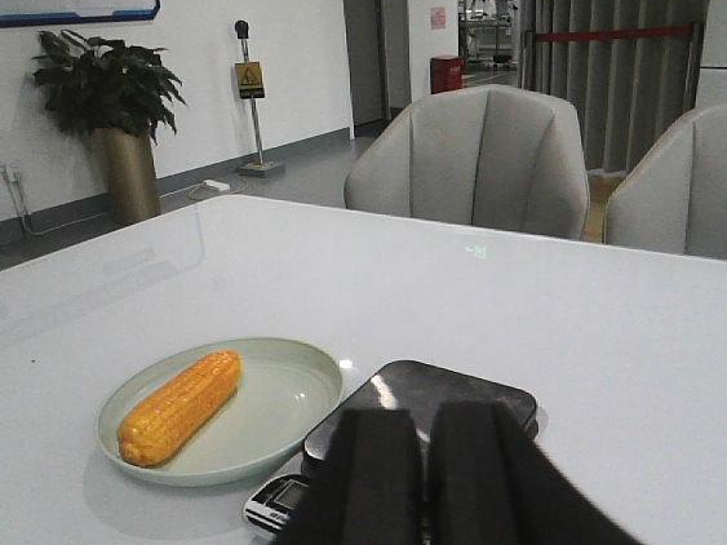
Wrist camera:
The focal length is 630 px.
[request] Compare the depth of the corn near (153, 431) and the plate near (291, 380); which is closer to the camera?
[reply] the corn
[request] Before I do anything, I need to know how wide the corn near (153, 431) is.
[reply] 4.4 cm
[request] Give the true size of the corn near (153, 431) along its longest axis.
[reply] 12.8 cm
